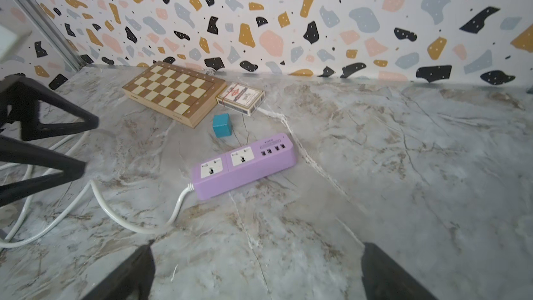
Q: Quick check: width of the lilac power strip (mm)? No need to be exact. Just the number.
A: 53
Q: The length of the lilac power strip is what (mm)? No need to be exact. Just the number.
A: 153
